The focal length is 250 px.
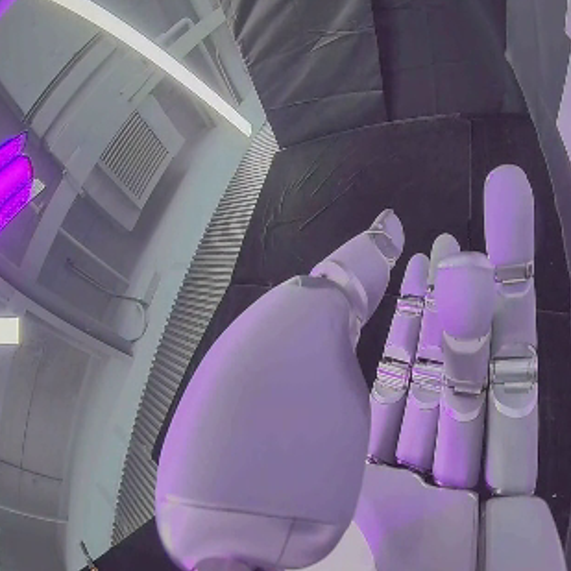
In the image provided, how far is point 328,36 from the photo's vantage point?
85.9cm

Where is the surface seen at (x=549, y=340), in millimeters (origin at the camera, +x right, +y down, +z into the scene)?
(636, 94, 385)

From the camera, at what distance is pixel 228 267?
5.022 ft

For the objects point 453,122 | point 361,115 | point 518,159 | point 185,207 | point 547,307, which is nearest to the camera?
point 547,307

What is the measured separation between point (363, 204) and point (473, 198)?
392 mm

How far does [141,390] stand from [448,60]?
2.330 metres

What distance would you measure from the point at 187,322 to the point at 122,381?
0.882 metres

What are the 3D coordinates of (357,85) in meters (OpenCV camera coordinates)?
(0.269, -0.692, 0.944)

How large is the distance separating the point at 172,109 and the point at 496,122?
9.390 ft

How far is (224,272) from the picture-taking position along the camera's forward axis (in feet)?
5.088

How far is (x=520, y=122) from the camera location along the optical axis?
22.25 inches

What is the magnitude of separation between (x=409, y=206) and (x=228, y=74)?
264.1cm

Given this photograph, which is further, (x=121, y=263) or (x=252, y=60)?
(x=121, y=263)

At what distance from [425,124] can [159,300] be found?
6.646ft

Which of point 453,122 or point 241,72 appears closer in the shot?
point 453,122

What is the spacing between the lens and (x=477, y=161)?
25.15 inches

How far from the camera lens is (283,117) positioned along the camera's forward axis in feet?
4.264

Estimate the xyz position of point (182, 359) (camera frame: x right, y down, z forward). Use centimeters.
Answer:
(-67.2, 35.8, 155.8)

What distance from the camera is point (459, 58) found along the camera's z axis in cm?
61.9

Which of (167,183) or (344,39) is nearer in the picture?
(344,39)

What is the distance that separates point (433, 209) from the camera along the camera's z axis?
69.3 centimetres

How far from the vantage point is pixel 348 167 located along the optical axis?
101.8cm

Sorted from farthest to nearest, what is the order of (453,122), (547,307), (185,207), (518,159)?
1. (185,207)
2. (453,122)
3. (518,159)
4. (547,307)
